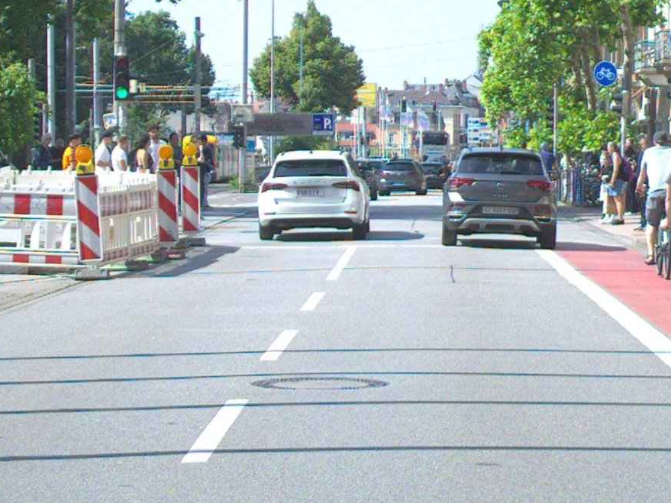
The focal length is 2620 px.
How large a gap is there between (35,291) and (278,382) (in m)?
11.8

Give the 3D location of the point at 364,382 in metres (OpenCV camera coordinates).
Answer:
(0.19, 0.82, 16.47)

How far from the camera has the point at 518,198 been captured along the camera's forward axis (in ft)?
129

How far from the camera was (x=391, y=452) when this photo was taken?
501 inches

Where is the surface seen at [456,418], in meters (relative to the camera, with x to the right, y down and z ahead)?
(0.65, 0.90, 14.18)

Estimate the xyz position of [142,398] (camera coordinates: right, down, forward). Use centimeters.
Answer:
(-114, 86, 1554)

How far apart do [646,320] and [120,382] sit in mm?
7495

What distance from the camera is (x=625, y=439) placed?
13.4 m

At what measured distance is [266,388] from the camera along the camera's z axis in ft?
52.3

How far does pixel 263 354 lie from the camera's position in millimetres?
18595

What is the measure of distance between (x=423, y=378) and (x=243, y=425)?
272cm

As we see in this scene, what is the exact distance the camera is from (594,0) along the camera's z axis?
72702 millimetres

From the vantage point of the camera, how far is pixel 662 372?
17557mm

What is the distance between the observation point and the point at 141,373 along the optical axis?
56.9 feet

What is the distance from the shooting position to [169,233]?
35.8 meters

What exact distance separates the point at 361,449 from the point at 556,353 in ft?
20.0
